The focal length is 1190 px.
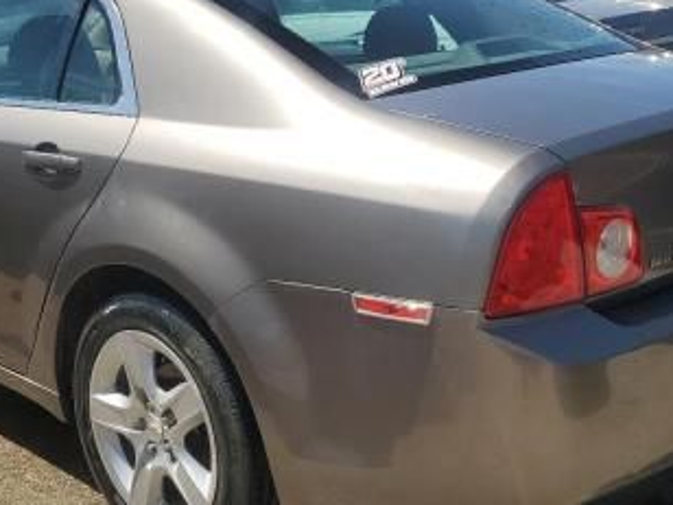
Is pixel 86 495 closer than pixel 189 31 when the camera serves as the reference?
No

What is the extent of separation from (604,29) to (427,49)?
32.2 inches

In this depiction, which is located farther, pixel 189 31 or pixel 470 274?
pixel 189 31

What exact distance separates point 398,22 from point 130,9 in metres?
0.75

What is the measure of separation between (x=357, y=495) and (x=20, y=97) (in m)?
1.55

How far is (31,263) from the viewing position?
3.26 metres

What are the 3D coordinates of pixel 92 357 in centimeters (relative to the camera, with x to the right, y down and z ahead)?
(-65, 28, 317)

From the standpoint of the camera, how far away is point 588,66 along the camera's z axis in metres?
3.20

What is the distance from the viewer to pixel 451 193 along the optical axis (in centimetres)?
243

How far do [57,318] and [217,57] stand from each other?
870mm

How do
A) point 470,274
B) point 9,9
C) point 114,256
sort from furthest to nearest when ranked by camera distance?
1. point 9,9
2. point 114,256
3. point 470,274

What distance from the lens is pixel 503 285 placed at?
7.85ft

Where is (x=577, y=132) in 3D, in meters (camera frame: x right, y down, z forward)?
(0.52, -0.26, 2.58)

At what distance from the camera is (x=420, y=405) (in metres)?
2.50

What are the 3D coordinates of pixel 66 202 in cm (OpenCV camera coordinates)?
(-72, -13, 312)

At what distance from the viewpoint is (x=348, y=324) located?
2.54 m

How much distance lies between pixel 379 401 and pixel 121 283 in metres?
0.86

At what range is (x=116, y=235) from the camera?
296cm

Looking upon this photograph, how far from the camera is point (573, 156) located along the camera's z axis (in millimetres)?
2483

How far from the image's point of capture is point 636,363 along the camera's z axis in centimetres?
250

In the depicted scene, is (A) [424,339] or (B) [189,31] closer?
(A) [424,339]

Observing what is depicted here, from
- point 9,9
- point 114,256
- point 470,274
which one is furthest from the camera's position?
point 9,9

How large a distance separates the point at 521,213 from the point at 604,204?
239 millimetres
